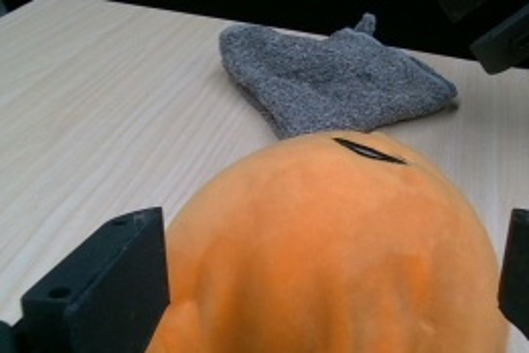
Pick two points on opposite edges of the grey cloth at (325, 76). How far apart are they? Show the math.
Physical span ≈ 15.6 cm
Edge pixels: (236, 83), (430, 68)
Span in the image = √((430 − 236)² + (83 − 68)²) = 195 px
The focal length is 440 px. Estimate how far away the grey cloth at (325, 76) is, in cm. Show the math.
Distance from the camera = focal length × physical span ÷ span in the image = 440 × 15.6 ÷ 195 = 35.2 cm
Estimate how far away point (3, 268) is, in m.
0.237
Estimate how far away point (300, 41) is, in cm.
34.8
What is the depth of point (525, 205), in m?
0.283
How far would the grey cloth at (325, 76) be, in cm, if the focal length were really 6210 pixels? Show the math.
Distance from the camera = focal length × physical span ÷ span in the image = 6210 × 15.6 ÷ 195 = 496.8 cm
